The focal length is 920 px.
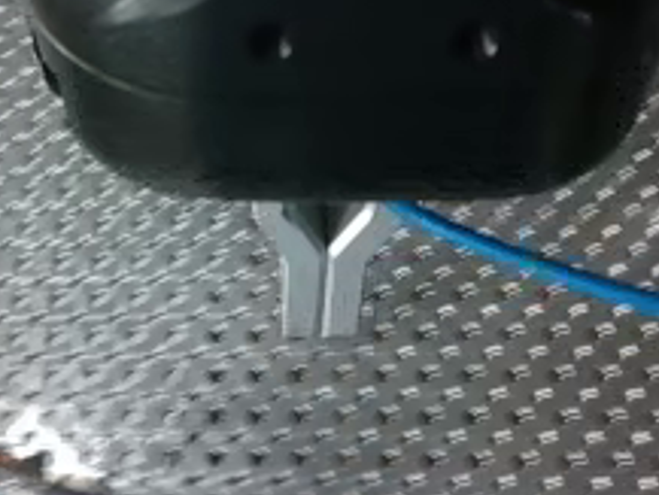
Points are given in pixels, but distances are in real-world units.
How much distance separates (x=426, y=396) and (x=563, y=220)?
0.366ft

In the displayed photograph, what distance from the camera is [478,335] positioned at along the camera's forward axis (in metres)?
0.446

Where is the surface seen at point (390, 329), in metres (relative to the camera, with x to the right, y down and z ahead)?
(0.029, 0.040, 0.449)

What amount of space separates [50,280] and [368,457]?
0.598 feet

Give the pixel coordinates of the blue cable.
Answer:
(630, 296)

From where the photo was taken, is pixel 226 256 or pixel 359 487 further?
pixel 226 256

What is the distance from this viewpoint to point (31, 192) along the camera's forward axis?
47.7 centimetres

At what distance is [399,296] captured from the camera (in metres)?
0.453

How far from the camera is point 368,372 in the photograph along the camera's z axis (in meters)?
0.441

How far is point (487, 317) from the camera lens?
17.66 inches

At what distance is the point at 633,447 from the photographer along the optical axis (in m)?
0.426

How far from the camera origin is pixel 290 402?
0.437m

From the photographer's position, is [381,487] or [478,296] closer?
[381,487]

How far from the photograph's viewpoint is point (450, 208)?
470mm

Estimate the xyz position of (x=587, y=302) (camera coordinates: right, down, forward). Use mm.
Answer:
(121, 26, 450)

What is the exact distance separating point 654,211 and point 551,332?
80 millimetres

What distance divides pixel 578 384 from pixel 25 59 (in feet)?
1.104
